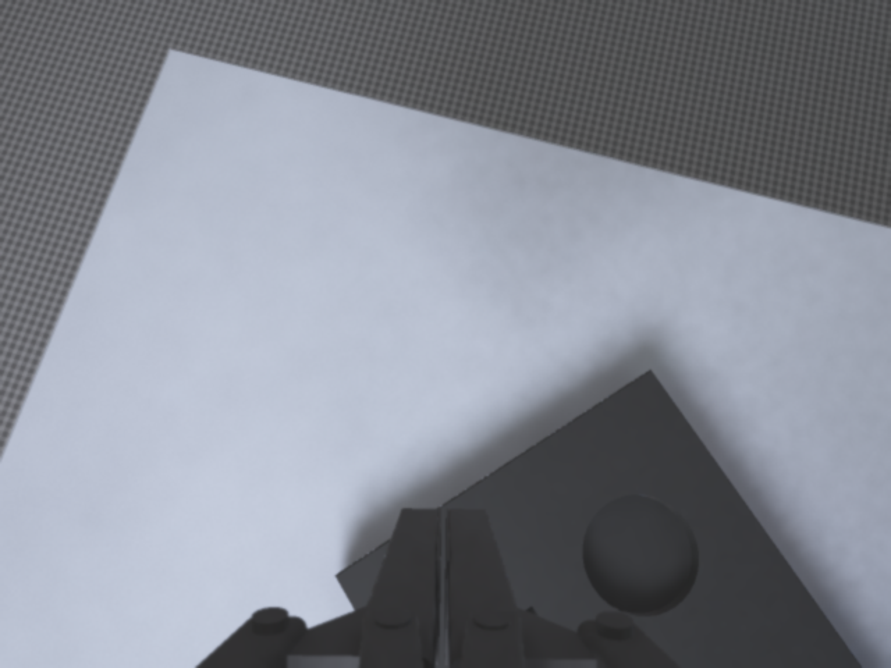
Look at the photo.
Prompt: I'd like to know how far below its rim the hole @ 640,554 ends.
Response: ~0.006 metres

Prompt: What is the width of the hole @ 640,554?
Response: ~0.035 metres

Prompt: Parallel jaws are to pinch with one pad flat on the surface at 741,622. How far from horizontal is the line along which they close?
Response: ~90 degrees

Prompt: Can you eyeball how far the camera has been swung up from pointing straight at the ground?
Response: ~13 degrees

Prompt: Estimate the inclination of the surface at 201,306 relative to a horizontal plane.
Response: ~0 degrees

